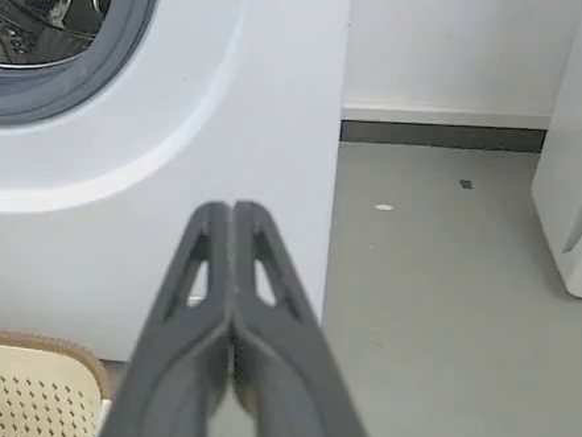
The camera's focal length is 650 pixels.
Which is farther from the spot the photo was taken from, pixel (502, 161) or pixel (16, 32)?
Pixel (502, 161)
Which is farther from the spot the photo was taken from, pixel (491, 127) or pixel (17, 292)?
Pixel (491, 127)
Which is farther from the spot the photo was taken from, pixel (155, 64) or pixel (465, 436)?
Pixel (465, 436)
